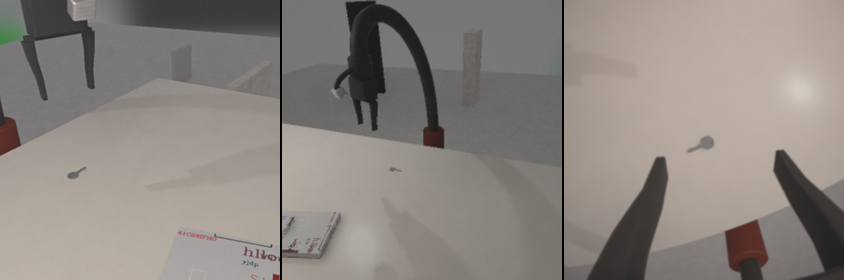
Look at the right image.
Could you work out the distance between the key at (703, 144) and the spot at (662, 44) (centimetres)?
Just about 15.3 centimetres.
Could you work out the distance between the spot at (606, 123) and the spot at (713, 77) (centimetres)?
Just about 17.1 centimetres.
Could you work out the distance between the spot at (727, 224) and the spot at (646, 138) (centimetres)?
Just about 22.3 centimetres.
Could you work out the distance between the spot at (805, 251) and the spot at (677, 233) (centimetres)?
Just about 172.5 centimetres.
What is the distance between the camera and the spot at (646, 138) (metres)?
Its depth is about 0.319 metres.
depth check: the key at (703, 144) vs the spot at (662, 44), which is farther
The key at (703, 144) is further away.
